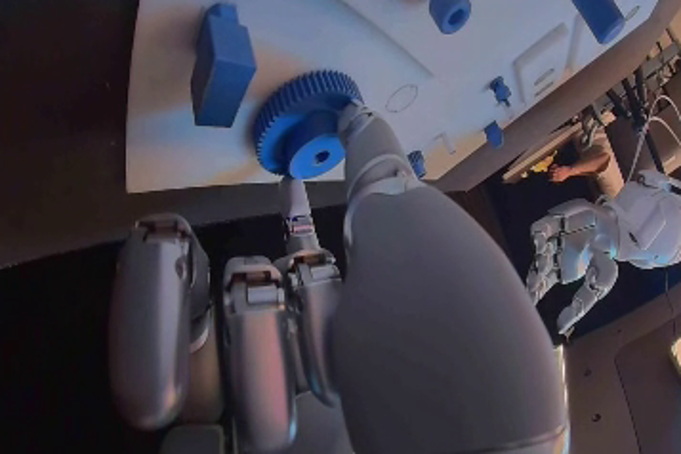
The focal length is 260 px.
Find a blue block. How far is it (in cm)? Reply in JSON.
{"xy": [222, 60], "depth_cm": 5.5}
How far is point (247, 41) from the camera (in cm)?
6.2
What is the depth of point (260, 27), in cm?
7.7
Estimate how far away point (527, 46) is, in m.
0.158
